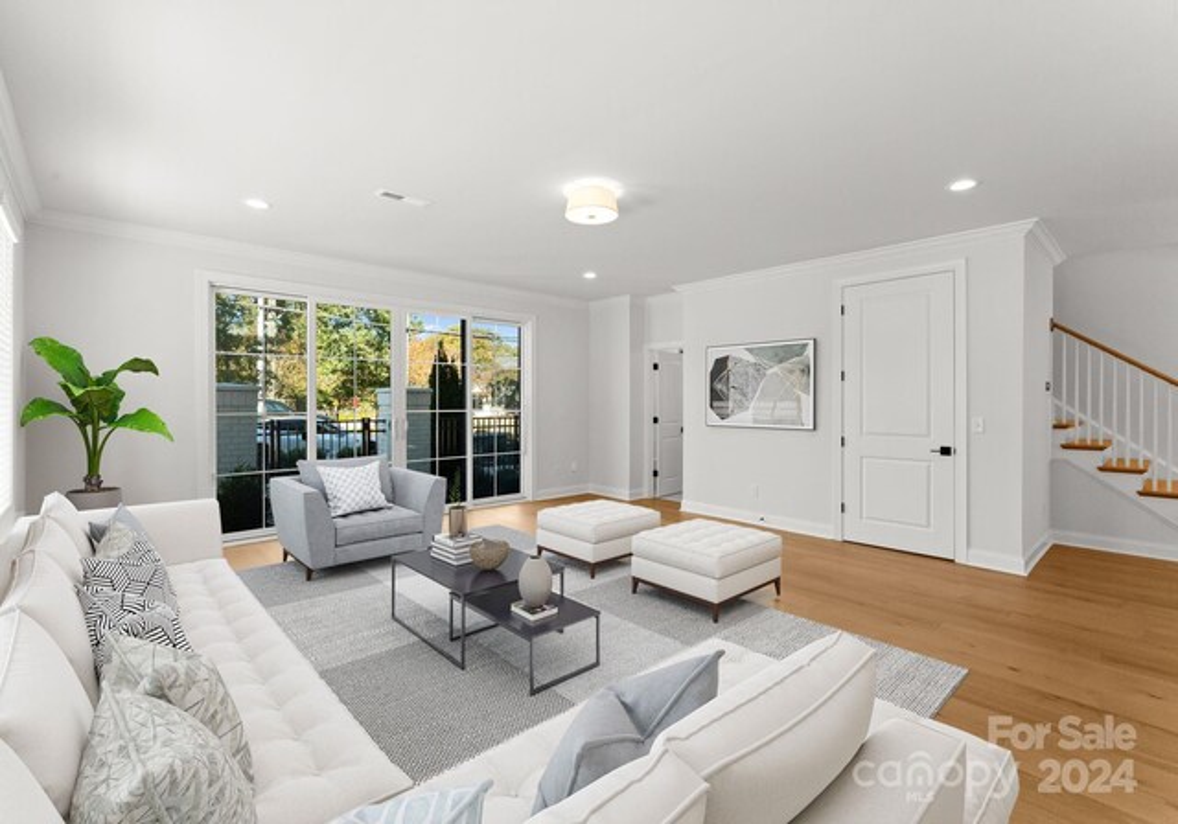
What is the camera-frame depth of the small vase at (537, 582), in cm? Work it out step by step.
Edges: (535, 556), (535, 608)
True span across the view ≈ 23.2 cm
Span in the image = 608 − 556 = 52 px
Focal length ≈ 580 px
Depth = focal length × true span ÷ span in the image = 580 × 23.2 ÷ 52 = 258.8 cm
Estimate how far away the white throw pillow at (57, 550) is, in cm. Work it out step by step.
Edges: (28, 534), (82, 567)
True span across the view ≈ 20.6 cm
Span in the image = √((82 − 28)² + (567 − 534)²) = 63 px
Depth = focal length × true span ÷ span in the image = 580 × 20.6 ÷ 63 = 189.7 cm
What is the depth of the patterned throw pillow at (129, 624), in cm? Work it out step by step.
Edges: (88, 634), (177, 607)
True span across the view ≈ 27.2 cm
Span in the image = √((177 − 88)² + (634 − 607)²) = 93 px
Depth = focal length × true span ÷ span in the image = 580 × 27.2 ÷ 93 = 169.6 cm
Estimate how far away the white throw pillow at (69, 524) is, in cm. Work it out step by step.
Edges: (42, 501), (91, 551)
True span across the view ≈ 27.6 cm
Span in the image = √((91 − 42)² + (551 − 501)²) = 70 px
Depth = focal length × true span ÷ span in the image = 580 × 27.6 ÷ 70 = 228.7 cm
